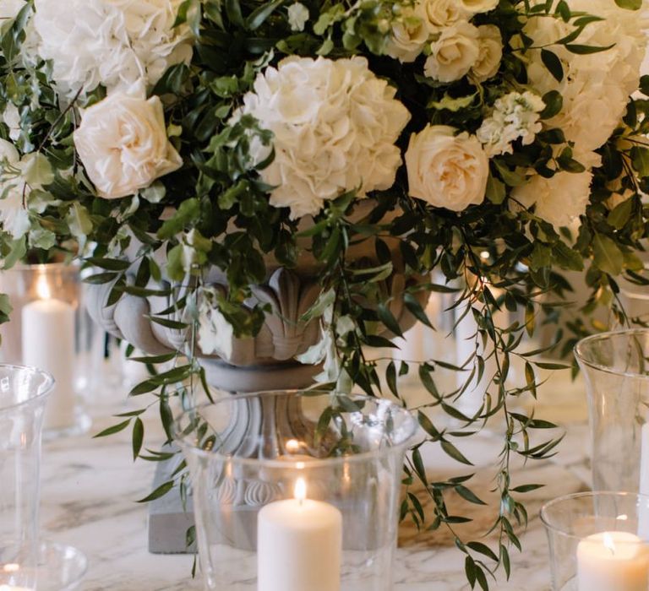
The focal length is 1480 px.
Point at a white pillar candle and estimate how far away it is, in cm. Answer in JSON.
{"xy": [51, 351], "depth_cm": 186.2}
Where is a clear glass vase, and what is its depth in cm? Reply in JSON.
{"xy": [296, 490], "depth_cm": 109.9}
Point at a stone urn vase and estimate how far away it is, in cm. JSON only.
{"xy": [247, 354], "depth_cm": 138.9}
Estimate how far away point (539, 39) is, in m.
1.281
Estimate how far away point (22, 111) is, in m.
1.304
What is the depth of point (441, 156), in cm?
122.7
